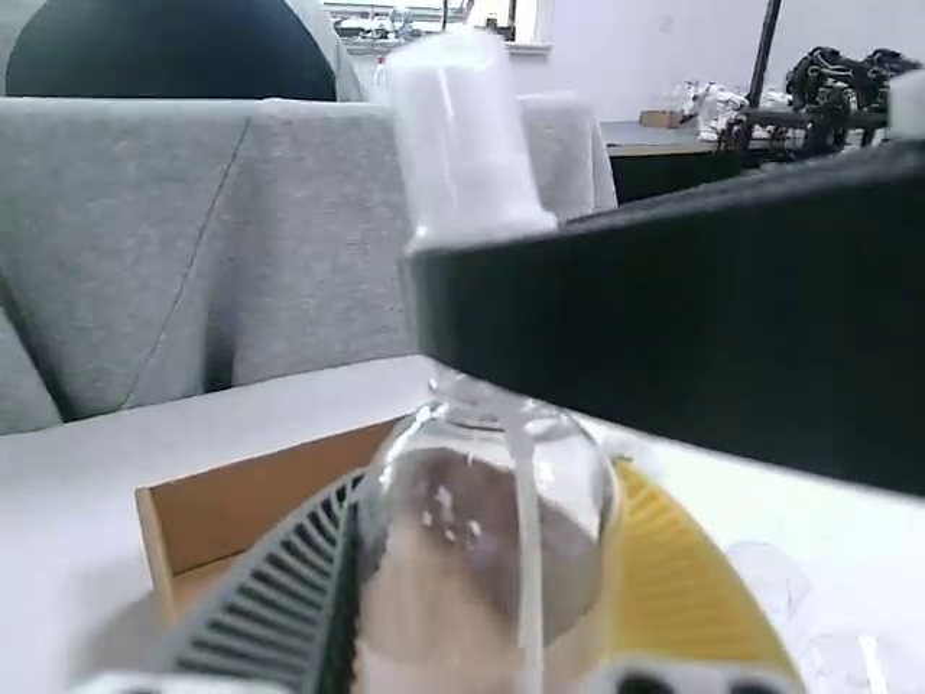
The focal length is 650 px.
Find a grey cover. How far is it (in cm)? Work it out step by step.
Location: (197, 246)
Edges: (205, 103), (205, 391)
Apparent size = 391 - 103 = 288 px
Real size ~ 19.2 cm
Depth = focal length * real size / apparent size = 650 * 19.2 / 288 = 43.3 cm
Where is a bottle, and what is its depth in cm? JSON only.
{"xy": [489, 499], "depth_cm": 9.7}
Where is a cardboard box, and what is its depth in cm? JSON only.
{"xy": [204, 519], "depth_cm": 29.9}
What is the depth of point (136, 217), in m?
0.386
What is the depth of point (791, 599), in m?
0.297
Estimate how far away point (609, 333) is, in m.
0.069
